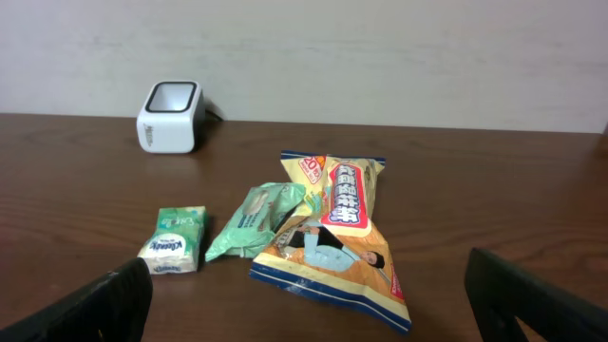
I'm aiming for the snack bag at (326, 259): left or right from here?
Right
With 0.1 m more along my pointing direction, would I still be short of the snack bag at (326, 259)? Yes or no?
Yes
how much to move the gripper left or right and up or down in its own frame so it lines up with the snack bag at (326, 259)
Right 0.021 m, then down 0.110 m
